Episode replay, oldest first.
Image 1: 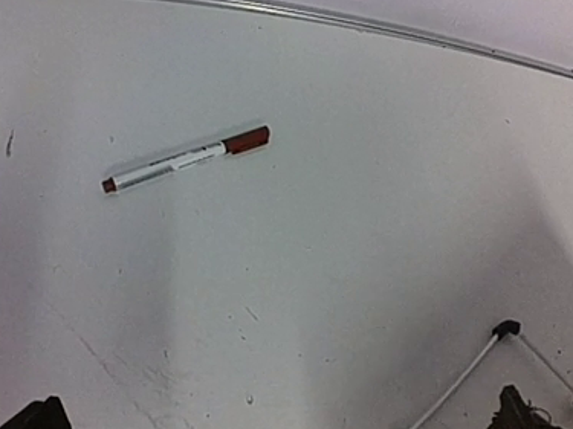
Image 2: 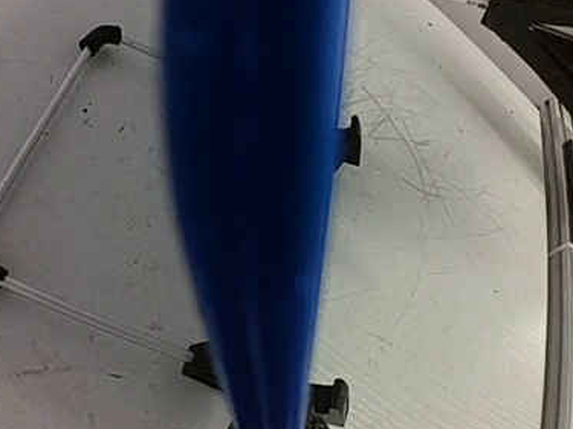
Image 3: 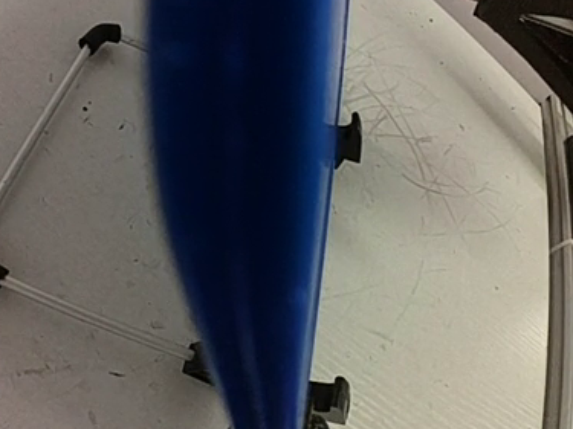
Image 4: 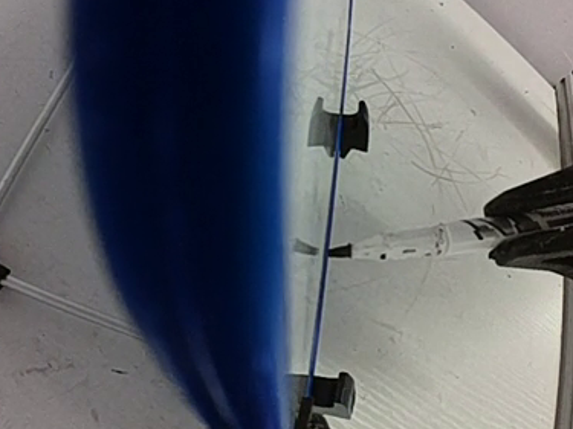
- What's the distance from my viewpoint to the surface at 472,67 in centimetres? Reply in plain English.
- About 49.2 centimetres.
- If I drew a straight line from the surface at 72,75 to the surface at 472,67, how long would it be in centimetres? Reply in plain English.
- approx 39.9 centimetres
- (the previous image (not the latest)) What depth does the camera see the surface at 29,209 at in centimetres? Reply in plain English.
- 20.0 centimetres from the camera.
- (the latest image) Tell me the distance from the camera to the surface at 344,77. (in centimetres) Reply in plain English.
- I'd say 36.0 centimetres.
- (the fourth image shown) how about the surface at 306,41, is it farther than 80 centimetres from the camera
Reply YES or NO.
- NO
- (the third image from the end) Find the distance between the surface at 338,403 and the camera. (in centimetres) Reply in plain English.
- 21.1 centimetres.
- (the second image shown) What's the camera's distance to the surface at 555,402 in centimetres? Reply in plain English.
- Close to 33.2 centimetres.
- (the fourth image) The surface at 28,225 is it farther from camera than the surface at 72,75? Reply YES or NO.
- NO
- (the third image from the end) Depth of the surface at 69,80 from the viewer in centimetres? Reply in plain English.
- Close to 24.1 centimetres.
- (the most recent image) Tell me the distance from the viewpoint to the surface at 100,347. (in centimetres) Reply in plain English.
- Roughly 19.0 centimetres from the viewpoint.
